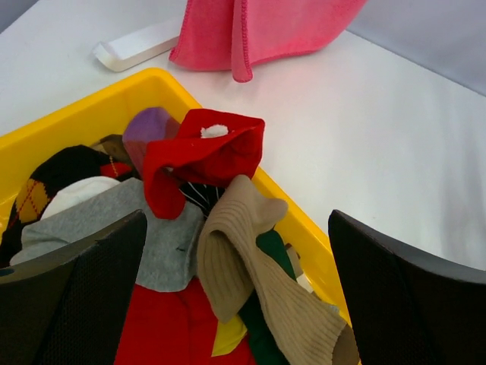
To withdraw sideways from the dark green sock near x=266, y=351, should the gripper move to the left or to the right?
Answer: Left
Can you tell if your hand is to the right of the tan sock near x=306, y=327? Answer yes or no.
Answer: No
